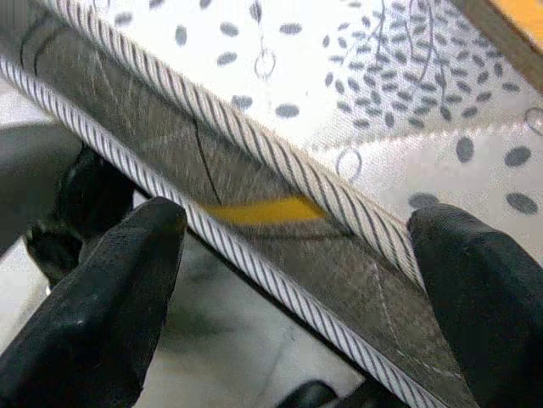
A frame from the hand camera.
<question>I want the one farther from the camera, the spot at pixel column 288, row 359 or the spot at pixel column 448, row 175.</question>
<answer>the spot at pixel column 288, row 359</answer>
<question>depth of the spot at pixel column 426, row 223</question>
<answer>roughly 9.5 cm</answer>
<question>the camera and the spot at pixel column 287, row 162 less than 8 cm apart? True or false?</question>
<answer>false</answer>
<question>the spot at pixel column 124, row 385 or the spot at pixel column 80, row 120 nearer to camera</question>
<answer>the spot at pixel column 124, row 385</answer>
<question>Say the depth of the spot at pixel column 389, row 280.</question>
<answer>roughly 11.0 cm</answer>
